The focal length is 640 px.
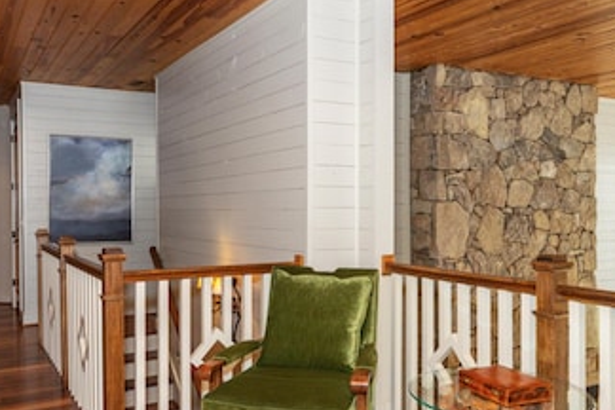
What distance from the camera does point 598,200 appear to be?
724cm

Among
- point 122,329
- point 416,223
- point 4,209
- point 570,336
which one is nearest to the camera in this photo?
point 570,336

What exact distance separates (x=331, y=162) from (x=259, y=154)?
0.72m

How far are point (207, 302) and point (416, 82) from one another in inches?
132

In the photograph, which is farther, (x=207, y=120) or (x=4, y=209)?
(x=4, y=209)

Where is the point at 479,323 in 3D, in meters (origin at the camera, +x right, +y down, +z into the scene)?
(0.86, 0.60, 3.18)

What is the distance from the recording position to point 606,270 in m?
7.31

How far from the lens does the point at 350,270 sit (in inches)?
132

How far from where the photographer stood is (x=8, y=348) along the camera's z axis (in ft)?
18.8

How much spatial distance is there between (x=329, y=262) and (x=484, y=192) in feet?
8.69

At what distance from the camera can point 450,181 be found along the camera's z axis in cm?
563

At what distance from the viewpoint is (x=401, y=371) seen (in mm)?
3713

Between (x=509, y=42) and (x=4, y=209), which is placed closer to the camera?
(x=509, y=42)

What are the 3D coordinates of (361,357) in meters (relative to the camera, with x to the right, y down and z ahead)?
(0.26, 0.73, 3.02)

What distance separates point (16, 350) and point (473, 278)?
4337 mm

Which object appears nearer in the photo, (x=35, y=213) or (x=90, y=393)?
(x=90, y=393)

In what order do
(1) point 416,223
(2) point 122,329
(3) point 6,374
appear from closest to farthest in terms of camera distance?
(2) point 122,329 → (3) point 6,374 → (1) point 416,223

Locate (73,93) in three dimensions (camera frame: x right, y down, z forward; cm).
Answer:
(-252, -119, 686)

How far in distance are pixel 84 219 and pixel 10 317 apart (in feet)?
4.95

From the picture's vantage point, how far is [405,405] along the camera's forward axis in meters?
3.68

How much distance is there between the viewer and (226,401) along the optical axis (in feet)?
8.64

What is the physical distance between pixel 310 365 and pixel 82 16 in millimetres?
2892

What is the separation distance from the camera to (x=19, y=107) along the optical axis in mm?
6784
